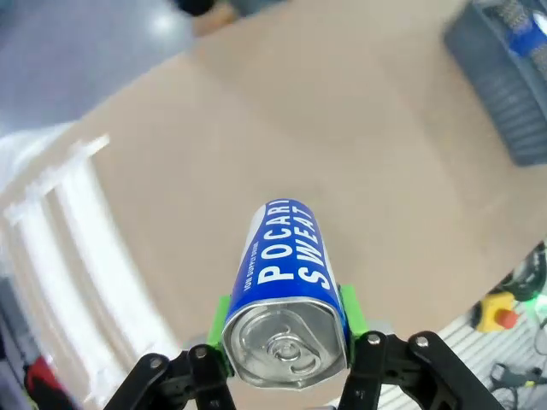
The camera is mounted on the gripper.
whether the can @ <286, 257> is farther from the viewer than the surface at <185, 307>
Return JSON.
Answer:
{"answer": false}
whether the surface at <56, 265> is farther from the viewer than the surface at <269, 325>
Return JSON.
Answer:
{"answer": true}
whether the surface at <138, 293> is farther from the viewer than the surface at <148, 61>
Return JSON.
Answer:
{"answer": false}
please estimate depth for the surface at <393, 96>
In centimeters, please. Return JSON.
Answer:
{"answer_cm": 42.9}
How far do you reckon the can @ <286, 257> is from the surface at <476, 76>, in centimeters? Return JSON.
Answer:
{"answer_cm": 49.2}
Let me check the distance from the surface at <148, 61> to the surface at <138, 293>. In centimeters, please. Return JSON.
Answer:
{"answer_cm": 105.2}
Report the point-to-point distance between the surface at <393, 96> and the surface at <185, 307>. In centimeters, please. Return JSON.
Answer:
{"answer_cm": 44.3}
